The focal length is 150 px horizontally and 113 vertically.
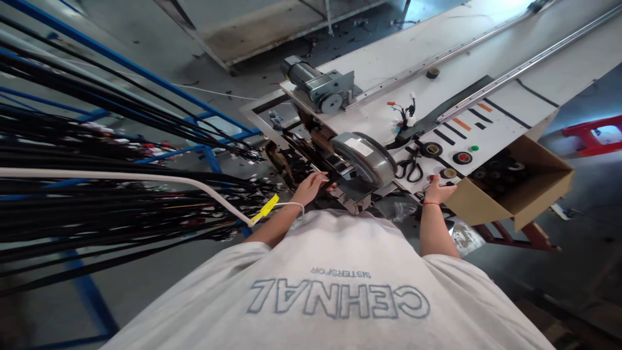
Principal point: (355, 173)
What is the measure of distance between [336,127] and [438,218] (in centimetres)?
49.9

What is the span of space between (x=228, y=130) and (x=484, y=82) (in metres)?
1.833

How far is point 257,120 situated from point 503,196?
1.302 metres

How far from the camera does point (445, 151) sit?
1.840 ft

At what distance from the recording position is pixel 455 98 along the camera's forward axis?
0.422m

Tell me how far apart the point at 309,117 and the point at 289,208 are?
23.83 inches

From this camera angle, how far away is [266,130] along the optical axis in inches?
22.83

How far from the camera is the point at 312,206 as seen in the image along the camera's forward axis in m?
0.554

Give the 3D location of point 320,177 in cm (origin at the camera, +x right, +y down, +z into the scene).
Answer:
(-9.5, 1.6, 41.4)

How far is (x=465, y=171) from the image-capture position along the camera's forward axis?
559 millimetres

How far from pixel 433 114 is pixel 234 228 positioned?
116.6 cm

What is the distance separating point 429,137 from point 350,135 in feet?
1.140

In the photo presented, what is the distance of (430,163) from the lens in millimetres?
547

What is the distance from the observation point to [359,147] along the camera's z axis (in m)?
0.342

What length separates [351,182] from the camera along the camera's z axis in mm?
1431

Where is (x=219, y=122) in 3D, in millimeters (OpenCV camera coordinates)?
(-1207, -594, 1366)

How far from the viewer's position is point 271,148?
1.022 m

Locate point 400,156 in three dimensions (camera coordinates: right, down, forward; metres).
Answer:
(0.158, -0.076, 0.543)
